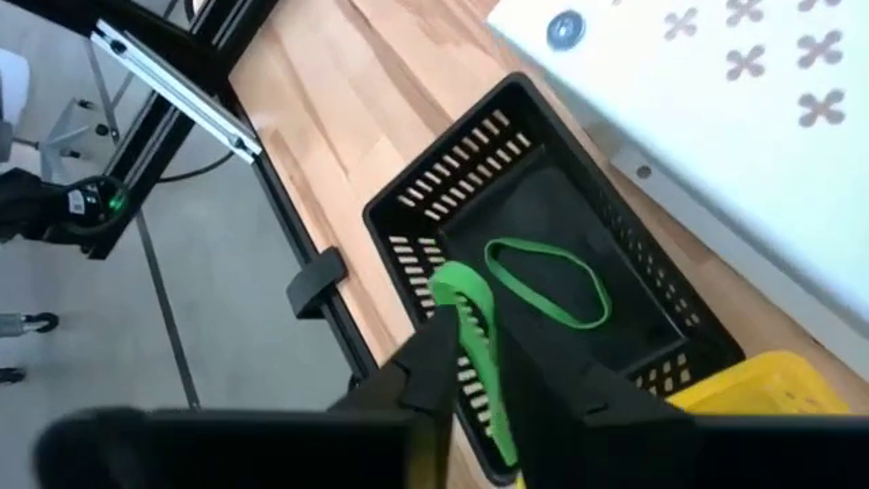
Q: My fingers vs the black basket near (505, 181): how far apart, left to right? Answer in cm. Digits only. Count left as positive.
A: -3.1
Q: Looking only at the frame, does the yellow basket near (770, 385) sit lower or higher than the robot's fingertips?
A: lower
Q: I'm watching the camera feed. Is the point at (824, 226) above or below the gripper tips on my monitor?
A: above
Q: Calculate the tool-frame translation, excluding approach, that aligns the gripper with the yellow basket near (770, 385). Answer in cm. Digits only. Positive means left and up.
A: [-10.0, -3.7]
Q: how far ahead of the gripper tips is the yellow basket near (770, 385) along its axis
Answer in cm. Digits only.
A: 2.3
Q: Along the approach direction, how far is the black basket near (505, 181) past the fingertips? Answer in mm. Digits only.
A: 163
